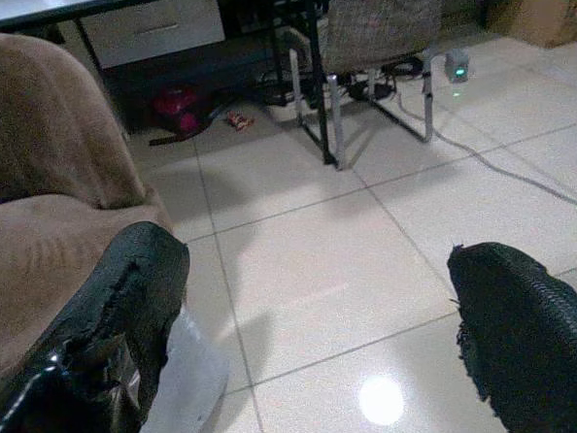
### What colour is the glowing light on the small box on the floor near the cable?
The light on the small box is green.

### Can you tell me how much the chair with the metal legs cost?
I can't tell what the chair cost just from looking at it.

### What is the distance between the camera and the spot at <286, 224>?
48.2 in

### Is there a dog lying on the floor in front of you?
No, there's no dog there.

